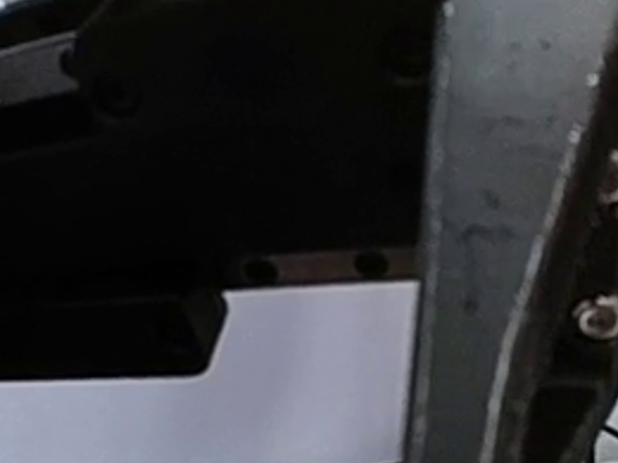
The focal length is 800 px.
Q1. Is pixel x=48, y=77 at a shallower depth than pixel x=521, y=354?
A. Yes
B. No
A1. B

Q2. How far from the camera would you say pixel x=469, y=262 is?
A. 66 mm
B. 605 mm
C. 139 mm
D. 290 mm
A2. A

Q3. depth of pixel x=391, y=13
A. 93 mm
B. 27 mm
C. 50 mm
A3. A

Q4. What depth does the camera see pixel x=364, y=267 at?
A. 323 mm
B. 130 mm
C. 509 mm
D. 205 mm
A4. B

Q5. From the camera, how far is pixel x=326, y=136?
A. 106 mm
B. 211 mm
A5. A

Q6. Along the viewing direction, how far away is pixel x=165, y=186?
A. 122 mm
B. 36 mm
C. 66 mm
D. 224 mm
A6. A

